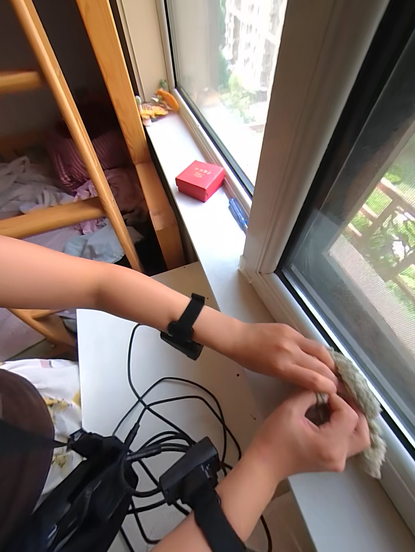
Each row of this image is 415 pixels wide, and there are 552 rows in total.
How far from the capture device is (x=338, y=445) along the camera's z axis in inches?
8.54

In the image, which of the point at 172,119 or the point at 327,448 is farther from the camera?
the point at 172,119

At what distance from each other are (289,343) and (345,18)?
0.28 meters

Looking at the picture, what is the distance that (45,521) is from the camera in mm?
276

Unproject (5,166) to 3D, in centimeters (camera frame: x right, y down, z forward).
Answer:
(-119.4, -65.2, 130.6)

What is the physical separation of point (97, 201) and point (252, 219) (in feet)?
1.54

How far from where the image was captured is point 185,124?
2.381 feet

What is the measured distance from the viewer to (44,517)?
0.913 ft

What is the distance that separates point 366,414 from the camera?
0.24m

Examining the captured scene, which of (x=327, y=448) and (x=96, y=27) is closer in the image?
(x=327, y=448)

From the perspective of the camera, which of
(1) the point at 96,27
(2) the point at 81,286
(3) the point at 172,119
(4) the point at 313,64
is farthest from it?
(3) the point at 172,119

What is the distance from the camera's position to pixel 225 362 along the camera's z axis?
562mm

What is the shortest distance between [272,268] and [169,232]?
0.39 meters

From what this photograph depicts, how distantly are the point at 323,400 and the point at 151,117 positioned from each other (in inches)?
34.07

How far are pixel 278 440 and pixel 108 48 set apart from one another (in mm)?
857

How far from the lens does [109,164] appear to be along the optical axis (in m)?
1.27

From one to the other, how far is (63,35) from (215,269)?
91.2 centimetres

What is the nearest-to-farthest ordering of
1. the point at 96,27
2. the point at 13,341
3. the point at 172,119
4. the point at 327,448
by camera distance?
the point at 327,448 < the point at 96,27 < the point at 172,119 < the point at 13,341

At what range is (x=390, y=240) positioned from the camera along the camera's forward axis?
966 mm

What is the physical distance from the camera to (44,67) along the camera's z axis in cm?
43.5

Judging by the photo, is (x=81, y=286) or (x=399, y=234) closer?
(x=81, y=286)

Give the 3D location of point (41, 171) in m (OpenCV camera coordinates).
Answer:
(-1.045, -0.660, 1.393)

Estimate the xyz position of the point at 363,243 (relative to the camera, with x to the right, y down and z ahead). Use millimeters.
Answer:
(768, -161, 1084)
